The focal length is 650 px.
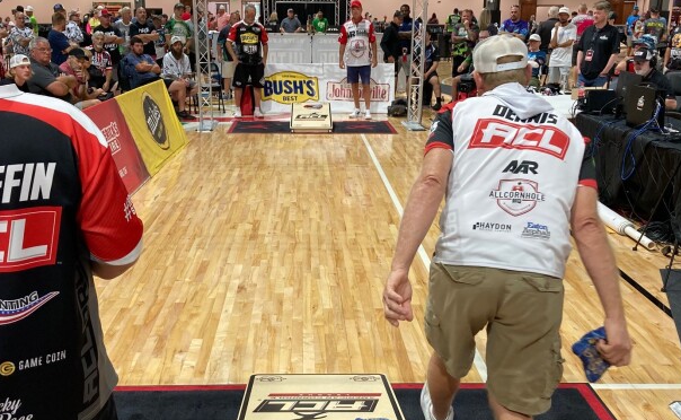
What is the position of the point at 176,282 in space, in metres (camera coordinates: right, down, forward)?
(-1.29, 0.57, 5.03)

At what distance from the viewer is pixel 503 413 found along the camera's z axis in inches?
94.7

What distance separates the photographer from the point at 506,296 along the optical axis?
2330mm

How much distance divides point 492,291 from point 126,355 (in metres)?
2.50

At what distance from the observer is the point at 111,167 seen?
1.44 m

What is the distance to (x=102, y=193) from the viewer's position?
1.43m

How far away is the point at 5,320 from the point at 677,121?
772 cm

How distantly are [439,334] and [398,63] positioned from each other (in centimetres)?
1180

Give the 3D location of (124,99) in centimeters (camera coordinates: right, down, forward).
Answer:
(-267, -136, 783)

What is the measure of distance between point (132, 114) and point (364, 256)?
159 inches

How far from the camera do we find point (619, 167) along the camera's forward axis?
687cm

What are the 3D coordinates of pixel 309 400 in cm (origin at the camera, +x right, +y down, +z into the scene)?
(-14, 86, 295)

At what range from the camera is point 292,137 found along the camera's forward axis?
1101 cm

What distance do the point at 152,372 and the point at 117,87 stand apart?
9.25 meters

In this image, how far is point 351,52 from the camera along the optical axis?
1226cm

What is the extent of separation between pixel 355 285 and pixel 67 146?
3.85 meters

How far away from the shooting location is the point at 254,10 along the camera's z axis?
1192cm

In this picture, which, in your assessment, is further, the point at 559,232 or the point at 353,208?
the point at 353,208

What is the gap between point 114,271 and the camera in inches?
61.4

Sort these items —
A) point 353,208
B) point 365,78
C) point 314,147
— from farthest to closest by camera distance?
1. point 365,78
2. point 314,147
3. point 353,208

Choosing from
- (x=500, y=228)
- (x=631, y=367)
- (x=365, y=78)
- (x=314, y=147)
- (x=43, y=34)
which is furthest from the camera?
(x=43, y=34)

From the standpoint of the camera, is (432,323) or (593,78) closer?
(432,323)

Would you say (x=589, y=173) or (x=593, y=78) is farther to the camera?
(x=593, y=78)
